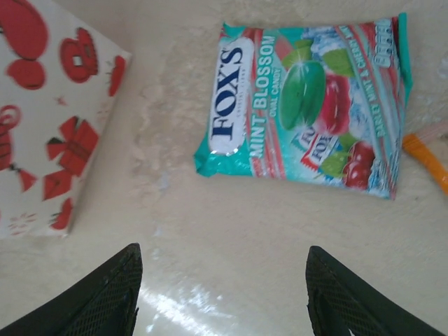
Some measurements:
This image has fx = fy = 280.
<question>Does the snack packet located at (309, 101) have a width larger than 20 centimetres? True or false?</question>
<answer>false</answer>
